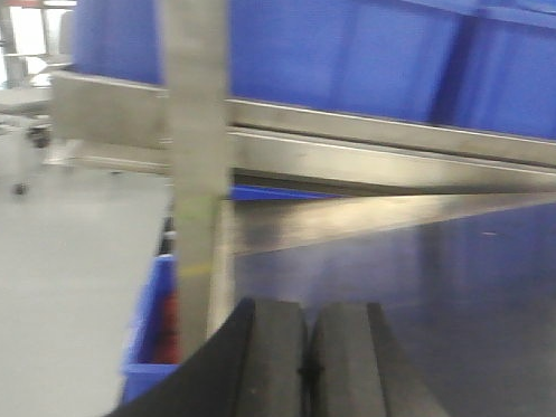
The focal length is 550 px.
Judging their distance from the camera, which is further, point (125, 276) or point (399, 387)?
point (125, 276)

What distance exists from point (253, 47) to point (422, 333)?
1.360 ft

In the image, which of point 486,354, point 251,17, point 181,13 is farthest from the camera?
point 251,17

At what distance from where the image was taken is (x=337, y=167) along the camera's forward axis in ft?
2.08

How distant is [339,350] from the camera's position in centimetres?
9.7

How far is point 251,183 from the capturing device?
646 millimetres

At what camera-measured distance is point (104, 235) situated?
250.9 centimetres

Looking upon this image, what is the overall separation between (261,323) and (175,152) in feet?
1.68

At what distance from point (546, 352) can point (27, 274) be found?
7.060 feet

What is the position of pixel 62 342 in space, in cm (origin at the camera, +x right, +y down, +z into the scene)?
(-67.5, 42.1, 176.1)

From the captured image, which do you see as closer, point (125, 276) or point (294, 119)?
point (294, 119)

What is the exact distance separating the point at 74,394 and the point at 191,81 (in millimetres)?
1240

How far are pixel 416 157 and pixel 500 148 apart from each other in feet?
0.40

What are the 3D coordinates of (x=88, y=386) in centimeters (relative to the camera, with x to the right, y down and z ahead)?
(-52.1, 49.2, 155.1)

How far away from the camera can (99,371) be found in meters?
1.61

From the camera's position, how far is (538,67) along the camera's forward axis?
0.67m

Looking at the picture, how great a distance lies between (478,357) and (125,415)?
329 mm

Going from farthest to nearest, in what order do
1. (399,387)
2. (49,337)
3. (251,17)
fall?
(49,337), (251,17), (399,387)

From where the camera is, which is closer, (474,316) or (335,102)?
(474,316)

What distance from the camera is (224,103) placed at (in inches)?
22.94

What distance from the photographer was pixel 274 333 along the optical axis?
103 millimetres

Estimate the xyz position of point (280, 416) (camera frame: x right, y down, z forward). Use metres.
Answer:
(0.000, 0.030, 0.080)

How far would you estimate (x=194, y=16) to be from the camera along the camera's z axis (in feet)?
1.80
